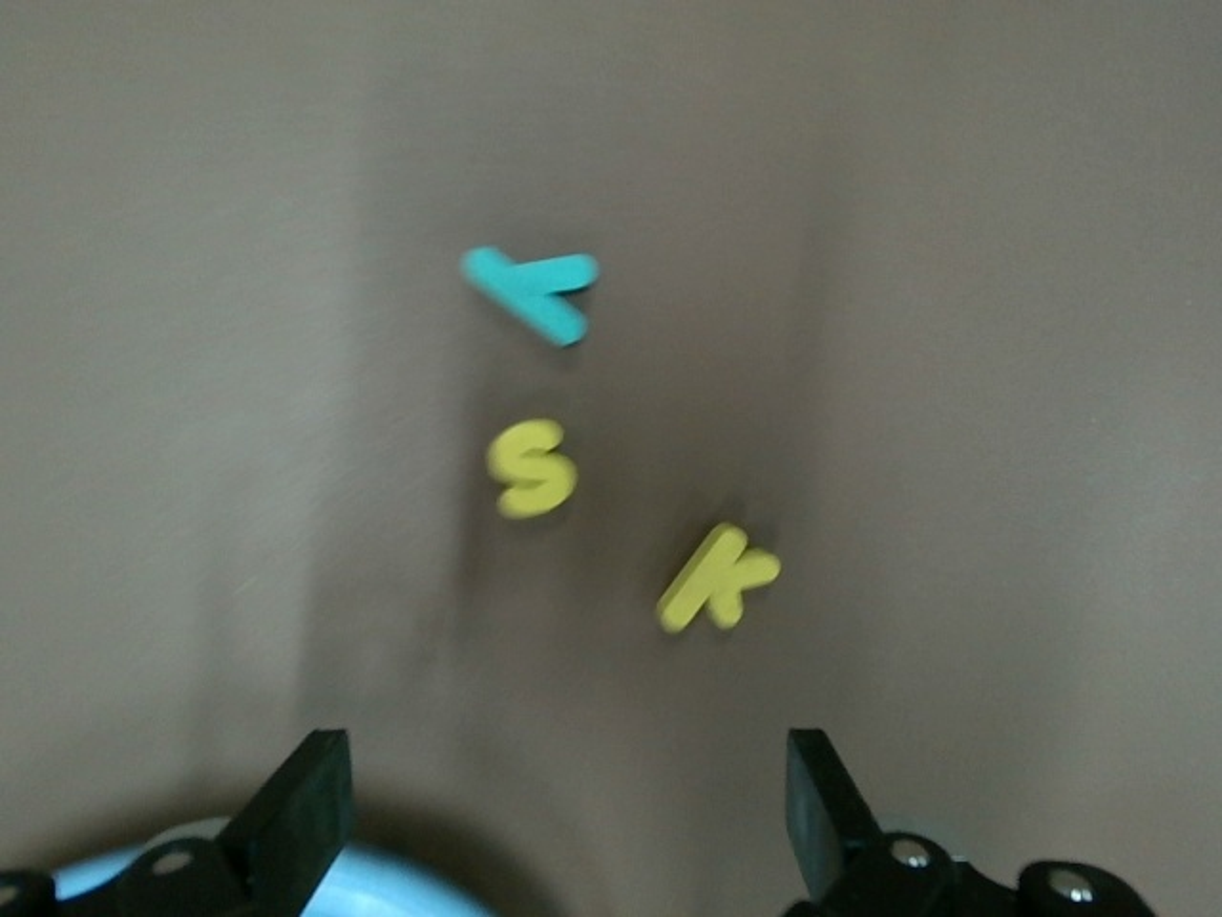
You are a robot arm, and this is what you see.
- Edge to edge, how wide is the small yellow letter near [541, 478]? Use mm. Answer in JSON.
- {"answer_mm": 20}
